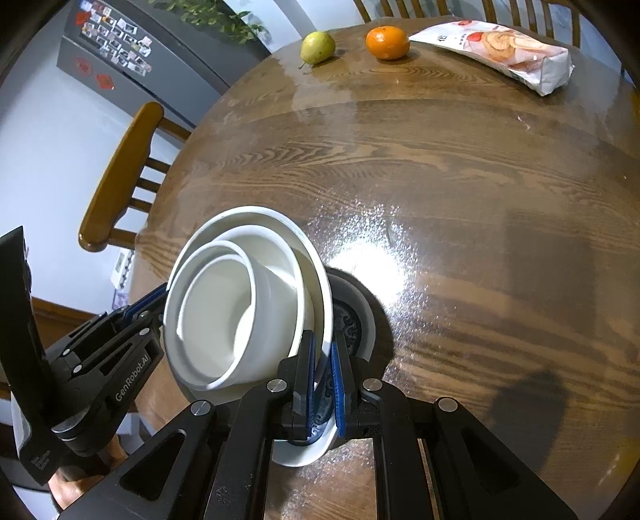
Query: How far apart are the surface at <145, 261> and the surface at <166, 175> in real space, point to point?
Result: 20.5 centimeters
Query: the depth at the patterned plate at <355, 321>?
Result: 16.6 centimeters
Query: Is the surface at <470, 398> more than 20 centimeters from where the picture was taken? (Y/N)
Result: N
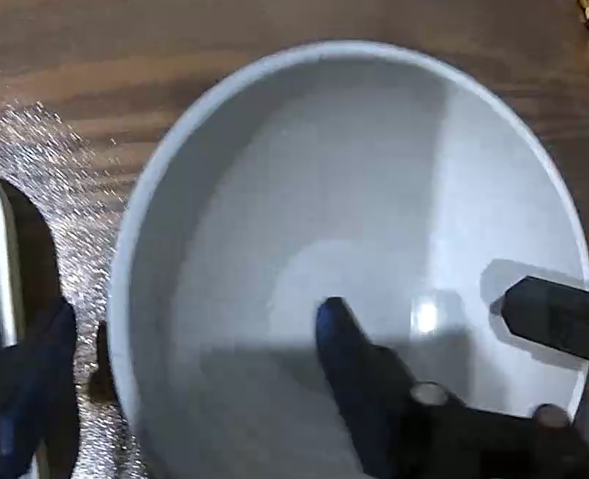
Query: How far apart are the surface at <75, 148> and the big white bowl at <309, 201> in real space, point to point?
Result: 8.5 centimeters
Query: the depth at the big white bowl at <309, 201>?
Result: 14.1 centimeters
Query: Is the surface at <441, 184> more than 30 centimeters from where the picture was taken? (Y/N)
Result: N
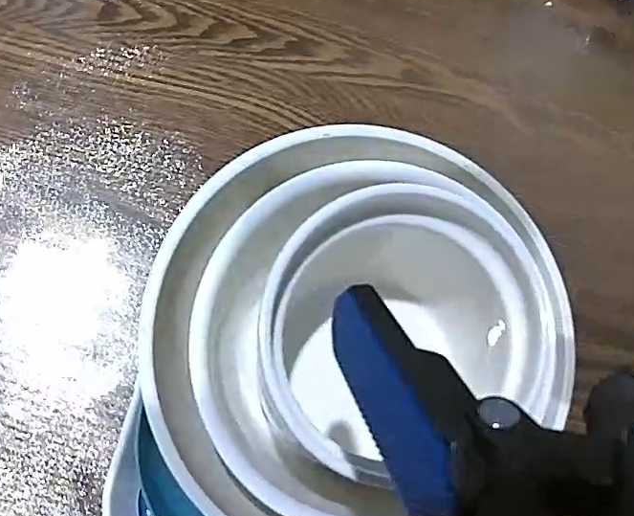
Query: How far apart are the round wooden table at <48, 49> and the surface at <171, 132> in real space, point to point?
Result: 8.2 centimeters
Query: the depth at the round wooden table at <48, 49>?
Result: 25.8 centimeters
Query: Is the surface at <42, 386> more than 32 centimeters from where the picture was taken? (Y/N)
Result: N
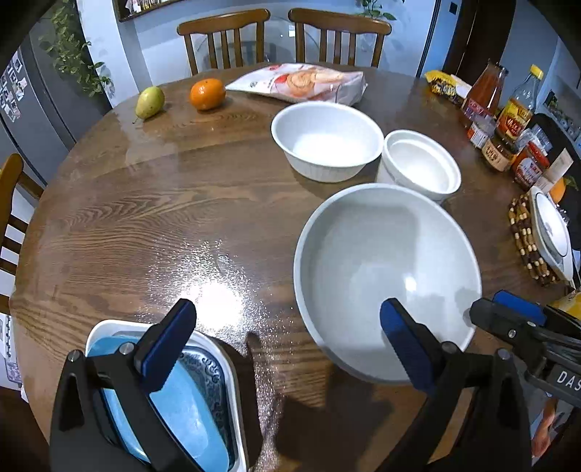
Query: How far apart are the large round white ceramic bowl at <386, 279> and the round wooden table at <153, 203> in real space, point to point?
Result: 25.7 centimeters
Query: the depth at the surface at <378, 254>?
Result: 18.5 centimeters
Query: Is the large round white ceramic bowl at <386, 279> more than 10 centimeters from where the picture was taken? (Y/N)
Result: Y
